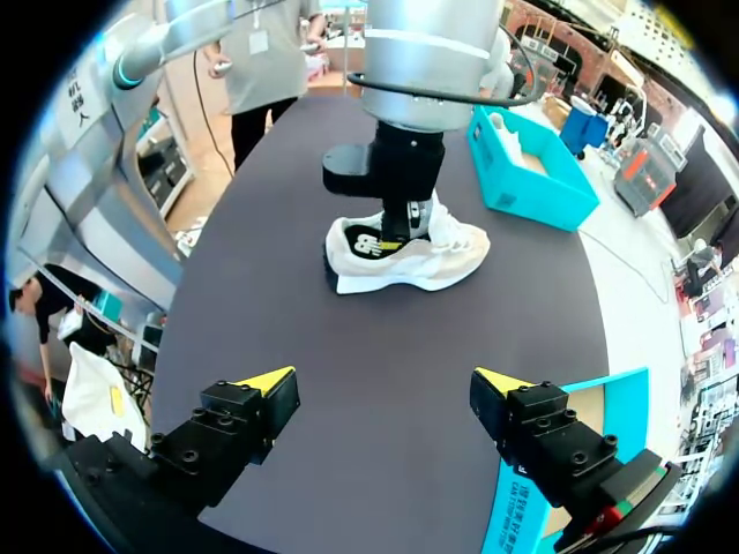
(1) What is the direct line distance between the point at (209, 395) and the point at (460, 200), in centimeters?
Solution: Approximately 56.6 centimeters
(2) Report the point-to-point distance between the point at (395, 233) and the point at (458, 386). [centimeters]
Solution: Approximately 26.2 centimeters
(3) How much distance separates the camera from the point at (460, 200), in centimeters?
Solution: Approximately 52.3 centimeters
(4) Estimate depth: the point at (364, 364). [centimeters]
Solution: Approximately 35.3 centimeters
(5) What's the distance between the point at (537, 269) and the point at (342, 309), in centimeters?
Solution: Approximately 41.7 centimeters
